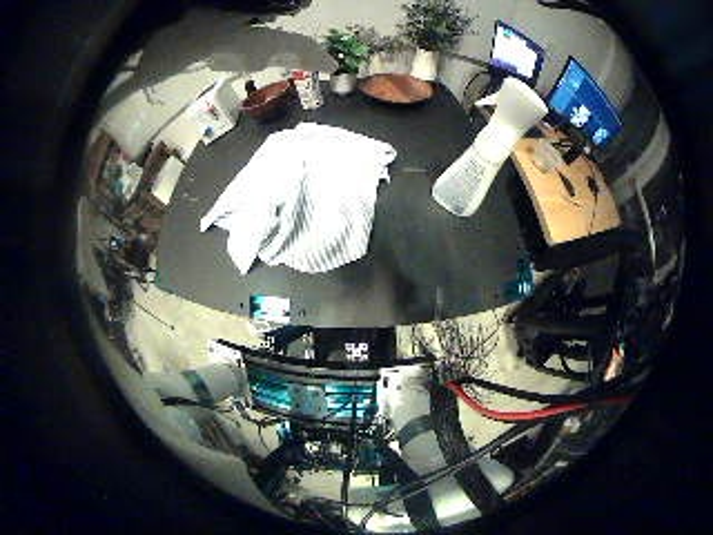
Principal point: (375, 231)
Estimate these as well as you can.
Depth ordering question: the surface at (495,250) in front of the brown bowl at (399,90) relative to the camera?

yes

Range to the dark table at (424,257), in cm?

30.3 cm

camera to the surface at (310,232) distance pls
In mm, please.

305 mm

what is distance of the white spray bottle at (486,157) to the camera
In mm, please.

194 mm

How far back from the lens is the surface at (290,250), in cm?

28.0 cm

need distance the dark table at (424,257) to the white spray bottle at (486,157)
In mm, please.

197 mm

